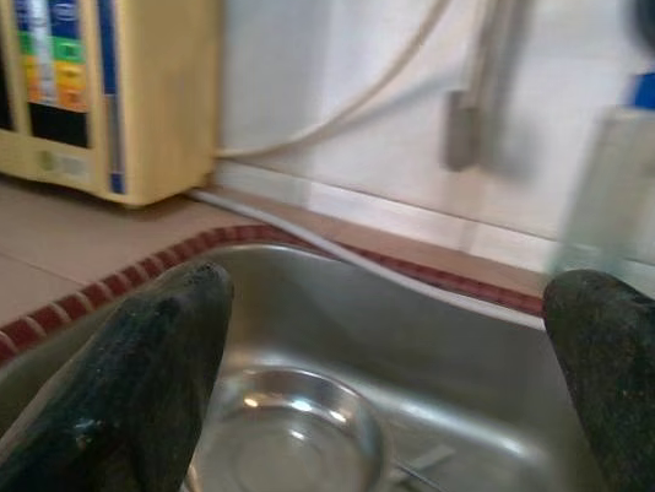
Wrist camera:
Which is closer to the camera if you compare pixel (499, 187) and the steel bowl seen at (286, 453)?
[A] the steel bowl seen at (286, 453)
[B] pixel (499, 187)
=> [A]
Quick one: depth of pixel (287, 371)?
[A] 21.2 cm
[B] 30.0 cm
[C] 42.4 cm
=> [C]
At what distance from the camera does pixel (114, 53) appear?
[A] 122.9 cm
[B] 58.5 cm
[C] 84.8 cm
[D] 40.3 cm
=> [D]
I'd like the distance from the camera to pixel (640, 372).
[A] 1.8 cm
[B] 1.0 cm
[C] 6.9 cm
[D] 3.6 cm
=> [C]
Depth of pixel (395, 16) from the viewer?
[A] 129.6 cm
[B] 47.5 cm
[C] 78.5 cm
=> [B]
